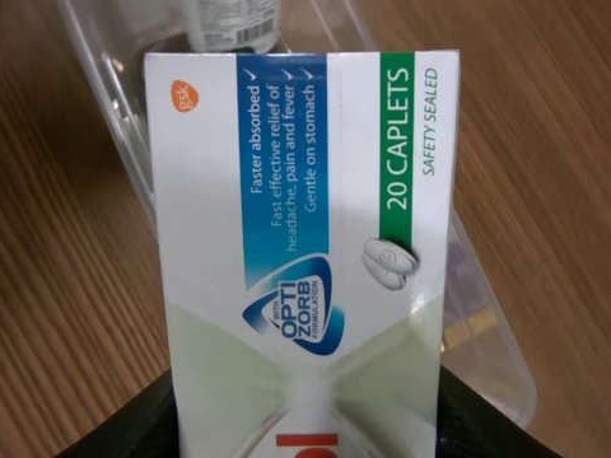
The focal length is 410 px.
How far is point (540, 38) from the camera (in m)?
0.343
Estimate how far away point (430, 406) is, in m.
0.074
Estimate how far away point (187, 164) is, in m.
0.068
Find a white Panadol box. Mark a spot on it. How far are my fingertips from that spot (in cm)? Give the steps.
Where the fingertips would meet: at (317, 379), depth: about 9.5 cm
White Panadol box: at (303, 140), depth: about 6.7 cm
Ahead = object depth - fingertip depth = 6.7 - 9.5 = -2.8 cm
Right of the fingertips: about -0.2 cm
Down from the fingertips: about -4.9 cm
Distance = sqrt(ahead^2 + right^2 + down^2) = sqrt((-2.8)^2 + (-0.2)^2 + (-4.9)^2) = 5.6 cm
